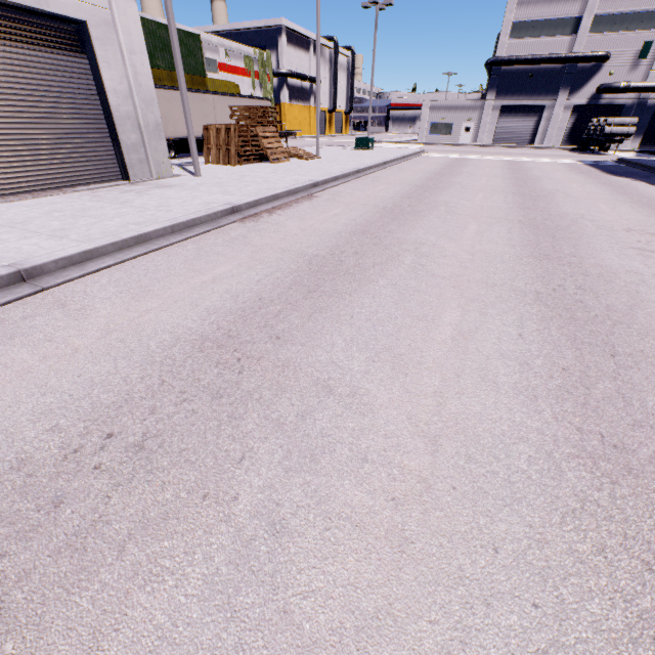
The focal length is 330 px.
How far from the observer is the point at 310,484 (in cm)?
229

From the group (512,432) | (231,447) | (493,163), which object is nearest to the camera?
(231,447)

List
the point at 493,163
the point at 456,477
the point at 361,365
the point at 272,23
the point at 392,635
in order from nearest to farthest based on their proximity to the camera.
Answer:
the point at 392,635, the point at 456,477, the point at 361,365, the point at 493,163, the point at 272,23

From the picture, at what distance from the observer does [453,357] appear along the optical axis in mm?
3568

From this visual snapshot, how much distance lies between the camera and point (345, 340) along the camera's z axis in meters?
3.82

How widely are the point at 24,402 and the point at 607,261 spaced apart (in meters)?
8.92

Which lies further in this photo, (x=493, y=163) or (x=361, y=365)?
(x=493, y=163)

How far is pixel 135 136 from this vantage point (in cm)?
1230

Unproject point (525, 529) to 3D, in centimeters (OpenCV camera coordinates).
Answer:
(124, 127, 205)

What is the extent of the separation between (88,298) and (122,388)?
234cm

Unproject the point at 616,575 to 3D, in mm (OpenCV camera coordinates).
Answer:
(1630, 1399, 1847)

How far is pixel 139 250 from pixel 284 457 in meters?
5.48

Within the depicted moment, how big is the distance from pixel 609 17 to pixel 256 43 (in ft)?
158

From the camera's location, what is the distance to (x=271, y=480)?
2.31 metres

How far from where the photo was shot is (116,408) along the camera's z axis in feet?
9.37

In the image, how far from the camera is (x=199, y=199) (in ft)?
30.9

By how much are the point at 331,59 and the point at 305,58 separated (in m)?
11.4

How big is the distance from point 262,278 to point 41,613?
4.29m

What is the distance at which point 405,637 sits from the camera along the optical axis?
5.28 ft

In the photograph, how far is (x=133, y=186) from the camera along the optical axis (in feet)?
36.1

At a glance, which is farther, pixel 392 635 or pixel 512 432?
pixel 512 432

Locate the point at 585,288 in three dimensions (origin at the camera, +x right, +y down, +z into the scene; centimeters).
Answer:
(409, -62, 519)

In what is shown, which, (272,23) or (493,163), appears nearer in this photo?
(493,163)
